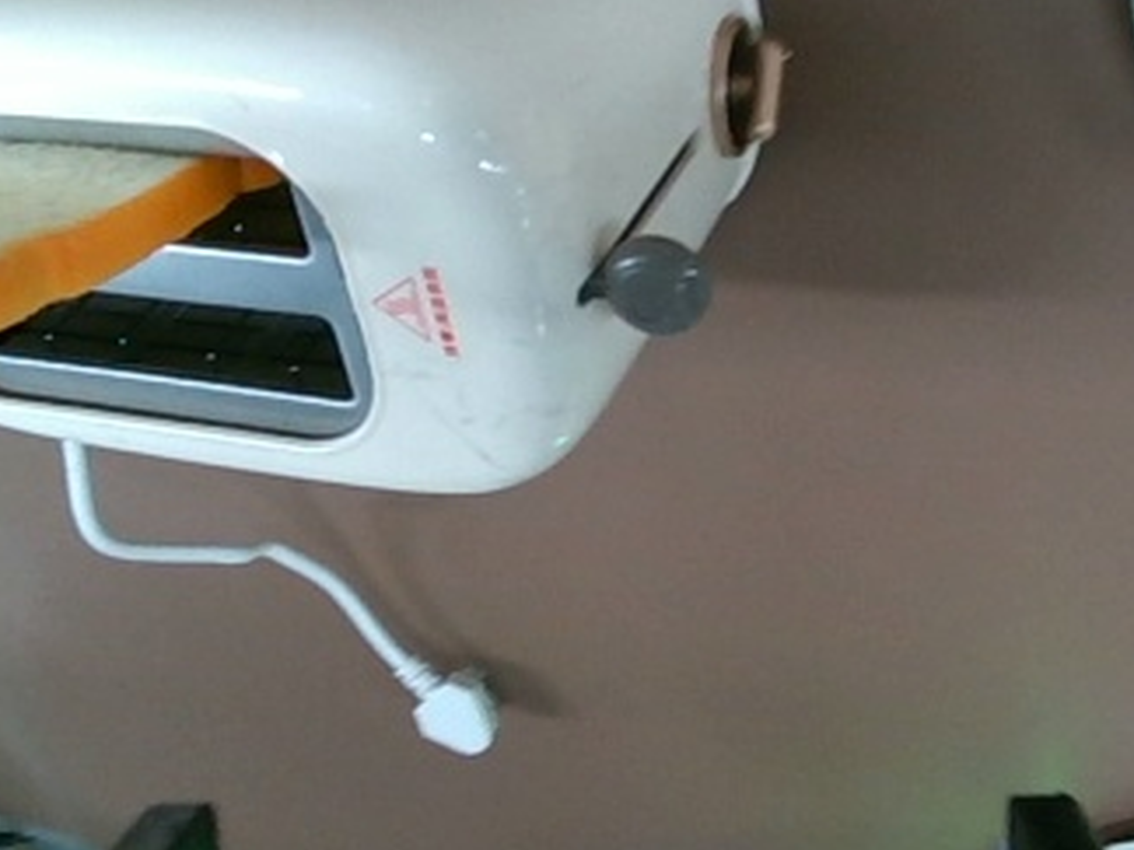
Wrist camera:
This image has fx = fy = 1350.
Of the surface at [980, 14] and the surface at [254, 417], the surface at [254, 417] is higher.
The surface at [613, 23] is 98 millimetres above the table.
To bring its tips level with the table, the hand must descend 286 millimetres.
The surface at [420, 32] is 142 millimetres above the table.
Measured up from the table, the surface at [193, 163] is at 160 millimetres.
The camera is 370 millimetres above the table.
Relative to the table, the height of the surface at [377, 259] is 163 millimetres.
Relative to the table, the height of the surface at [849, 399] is 0 millimetres.
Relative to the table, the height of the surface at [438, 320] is 163 millimetres.
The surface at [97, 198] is 180 millimetres above the table.
